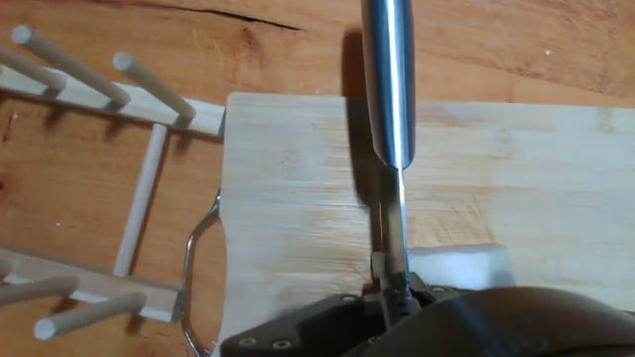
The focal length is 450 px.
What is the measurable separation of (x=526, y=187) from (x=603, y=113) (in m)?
0.069

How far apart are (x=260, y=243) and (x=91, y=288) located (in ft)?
0.354

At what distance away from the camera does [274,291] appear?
278 mm

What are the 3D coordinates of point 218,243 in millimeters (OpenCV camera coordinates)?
(-69, 42, 296)

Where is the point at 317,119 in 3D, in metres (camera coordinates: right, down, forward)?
(-0.004, -0.039, 0.285)

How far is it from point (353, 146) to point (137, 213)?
0.147m

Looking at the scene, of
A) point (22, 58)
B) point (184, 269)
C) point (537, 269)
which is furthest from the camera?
point (184, 269)

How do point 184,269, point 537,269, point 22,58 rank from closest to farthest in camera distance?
1. point 22,58
2. point 537,269
3. point 184,269

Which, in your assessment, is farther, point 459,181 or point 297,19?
point 297,19

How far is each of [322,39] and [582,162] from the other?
18.4 centimetres

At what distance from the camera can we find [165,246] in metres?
0.298

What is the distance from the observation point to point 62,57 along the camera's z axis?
0.693 ft

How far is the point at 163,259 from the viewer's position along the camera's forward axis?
298 millimetres

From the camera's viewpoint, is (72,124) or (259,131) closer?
(259,131)

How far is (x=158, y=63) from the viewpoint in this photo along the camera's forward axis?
0.309m

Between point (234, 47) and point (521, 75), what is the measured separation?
195mm

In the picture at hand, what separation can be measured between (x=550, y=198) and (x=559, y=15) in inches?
5.03

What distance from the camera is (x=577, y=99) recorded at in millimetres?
299

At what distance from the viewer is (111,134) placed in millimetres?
305

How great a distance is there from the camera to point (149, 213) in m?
0.301

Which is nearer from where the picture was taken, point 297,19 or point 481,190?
point 481,190

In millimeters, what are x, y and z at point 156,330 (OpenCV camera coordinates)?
(-109, 98, 294)

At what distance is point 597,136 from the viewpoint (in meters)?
0.281
